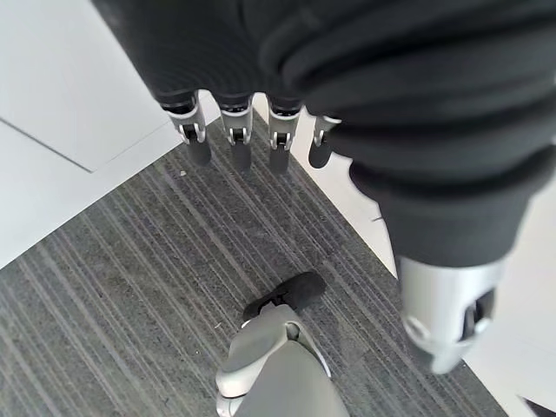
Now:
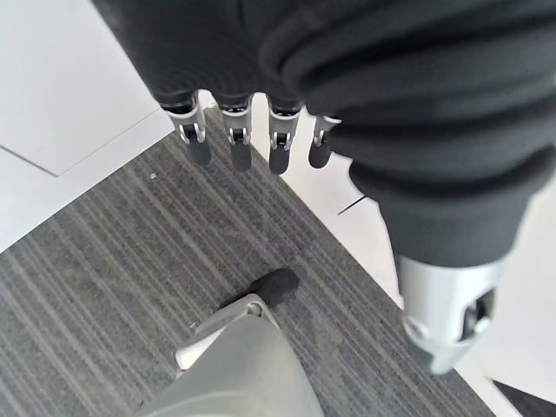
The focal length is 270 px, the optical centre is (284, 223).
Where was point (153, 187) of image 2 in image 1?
[182, 184]
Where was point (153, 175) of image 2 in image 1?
[183, 173]
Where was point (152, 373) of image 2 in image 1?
[177, 371]
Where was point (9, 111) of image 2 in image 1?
[49, 108]
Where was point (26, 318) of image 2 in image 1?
[56, 310]
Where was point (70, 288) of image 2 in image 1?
[100, 283]
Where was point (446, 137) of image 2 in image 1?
on the gripper
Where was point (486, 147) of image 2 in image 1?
on the gripper
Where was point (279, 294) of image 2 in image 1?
[305, 299]
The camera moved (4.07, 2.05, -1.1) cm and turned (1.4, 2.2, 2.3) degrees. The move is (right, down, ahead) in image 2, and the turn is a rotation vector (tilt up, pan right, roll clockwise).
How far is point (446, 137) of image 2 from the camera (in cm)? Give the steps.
In image 1: it moves with the camera, so can't triangulate
Depth ≈ 5.8 cm
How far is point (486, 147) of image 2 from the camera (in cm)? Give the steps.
In image 1: it moves with the camera, so can't triangulate
Depth ≈ 5.5 cm
